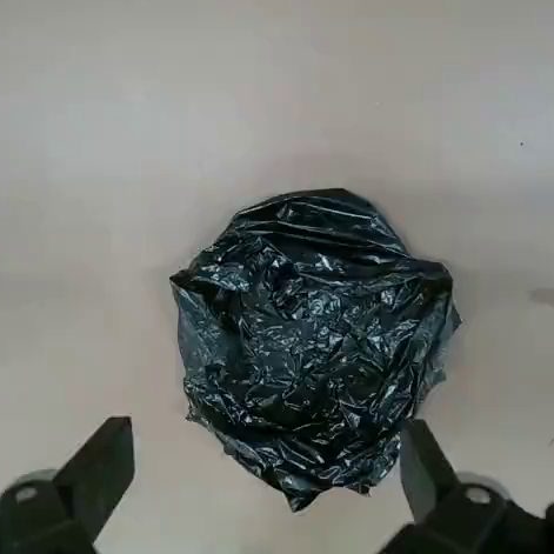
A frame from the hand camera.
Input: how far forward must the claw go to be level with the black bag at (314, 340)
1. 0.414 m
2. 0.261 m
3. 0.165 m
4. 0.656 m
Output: 1
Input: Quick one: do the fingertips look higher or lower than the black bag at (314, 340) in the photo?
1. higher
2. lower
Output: 2
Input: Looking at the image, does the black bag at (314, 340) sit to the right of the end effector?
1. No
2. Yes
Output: 2
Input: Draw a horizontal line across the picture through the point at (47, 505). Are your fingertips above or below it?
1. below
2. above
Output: 2
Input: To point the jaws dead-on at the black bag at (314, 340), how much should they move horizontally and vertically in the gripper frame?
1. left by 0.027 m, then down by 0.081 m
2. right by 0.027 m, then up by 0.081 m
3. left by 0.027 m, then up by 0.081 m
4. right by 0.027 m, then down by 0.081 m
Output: 4
